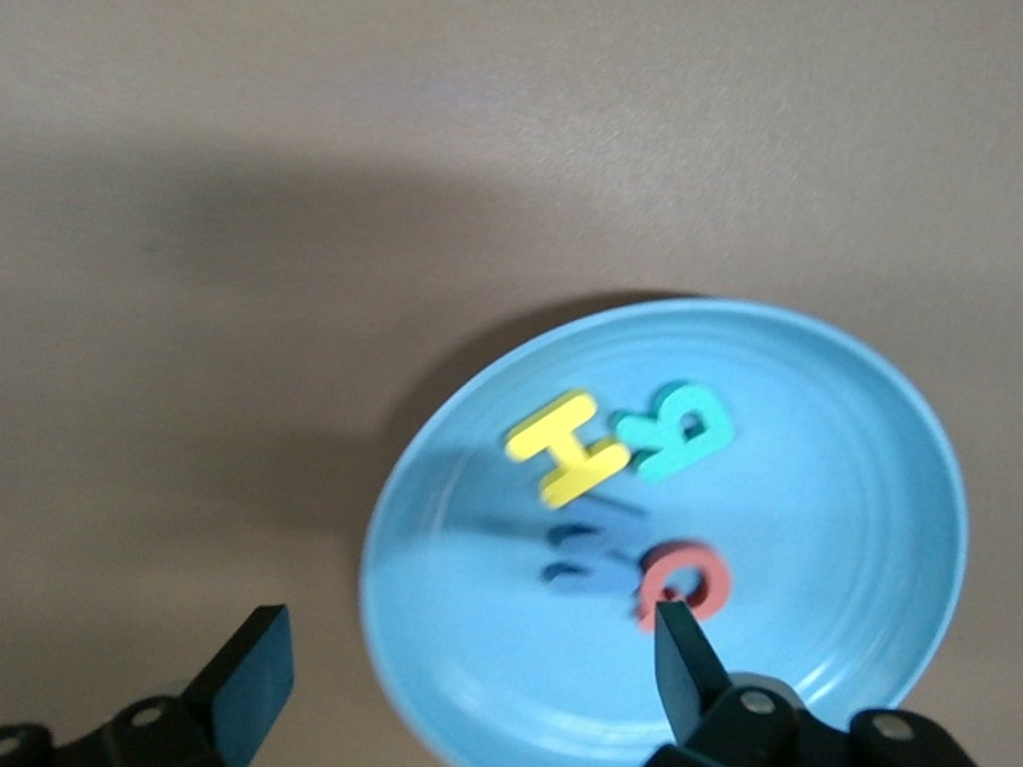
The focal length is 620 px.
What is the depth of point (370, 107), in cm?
17.4
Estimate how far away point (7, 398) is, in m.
0.19
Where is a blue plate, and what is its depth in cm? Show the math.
Pixel: (831, 481)
Opposite edges: (361, 587), (959, 473)
Apparent span = √((959 − 361)² + (587 − 473)²) = 609 px
True span ≈ 18.9 cm
Distance from the camera = focal length × true span ÷ apparent span = 620 × 18.9 ÷ 609 = 19.2 cm
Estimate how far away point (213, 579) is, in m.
0.22
